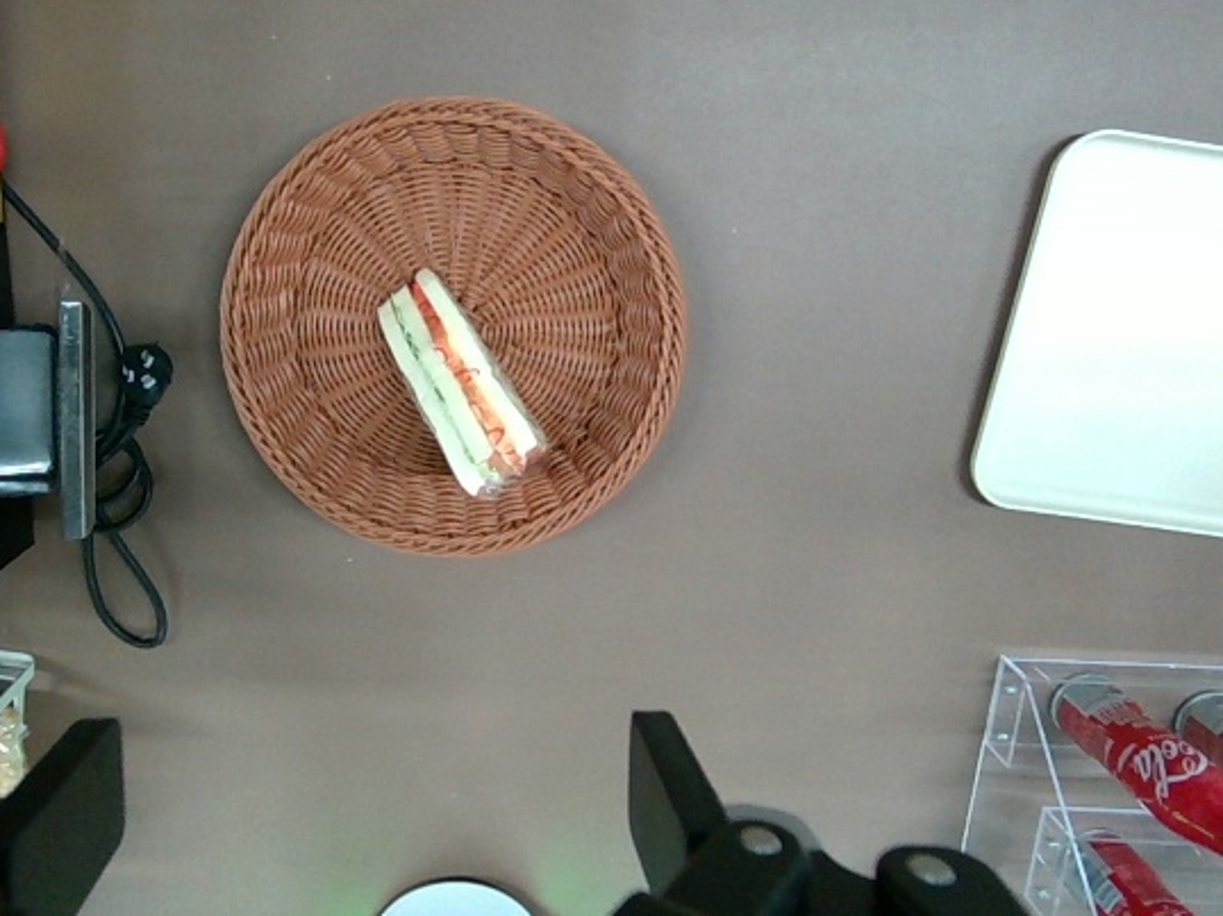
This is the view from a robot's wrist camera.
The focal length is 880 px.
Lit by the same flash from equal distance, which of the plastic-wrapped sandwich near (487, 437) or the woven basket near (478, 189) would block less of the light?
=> the plastic-wrapped sandwich
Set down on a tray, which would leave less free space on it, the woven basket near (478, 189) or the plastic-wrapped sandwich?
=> the woven basket
